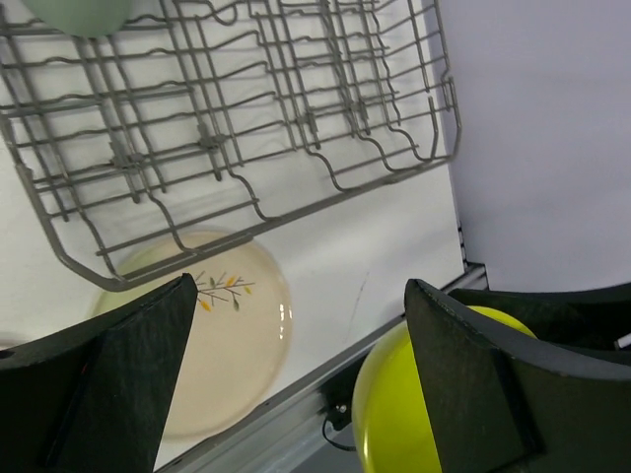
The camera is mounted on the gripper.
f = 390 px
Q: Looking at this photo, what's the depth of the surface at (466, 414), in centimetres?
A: 9.1 cm
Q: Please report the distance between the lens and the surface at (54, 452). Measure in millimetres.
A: 72 mm
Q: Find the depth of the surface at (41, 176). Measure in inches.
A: 12.2 in
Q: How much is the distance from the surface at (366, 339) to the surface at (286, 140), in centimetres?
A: 29.0 cm
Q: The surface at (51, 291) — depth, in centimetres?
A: 32.0 cm
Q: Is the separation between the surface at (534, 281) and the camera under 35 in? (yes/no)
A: yes
